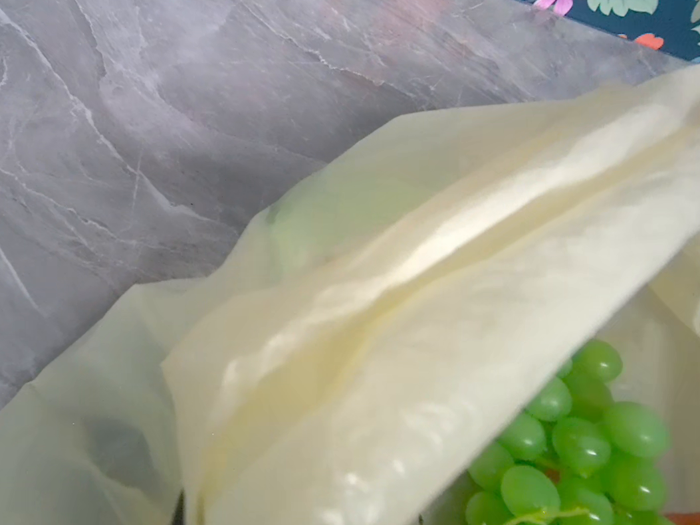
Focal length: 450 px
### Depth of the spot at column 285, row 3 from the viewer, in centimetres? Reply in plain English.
The distance between the lens and the spot at column 285, row 3 is 30.9 cm.

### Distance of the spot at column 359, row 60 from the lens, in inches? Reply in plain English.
The range from the camera to the spot at column 359, row 60 is 12.7 in.

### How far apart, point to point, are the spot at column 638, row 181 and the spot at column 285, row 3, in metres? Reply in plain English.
The estimated distance from the spot at column 285, row 3 to the spot at column 638, row 181 is 0.288 m.

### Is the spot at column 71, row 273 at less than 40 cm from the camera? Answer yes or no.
yes

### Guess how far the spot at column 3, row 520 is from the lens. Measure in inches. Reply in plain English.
From the viewpoint of this photo, the spot at column 3, row 520 is 5.5 in away.

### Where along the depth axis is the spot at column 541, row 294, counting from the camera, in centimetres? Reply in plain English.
From where the picture was taken, the spot at column 541, row 294 is about 7.6 cm away.

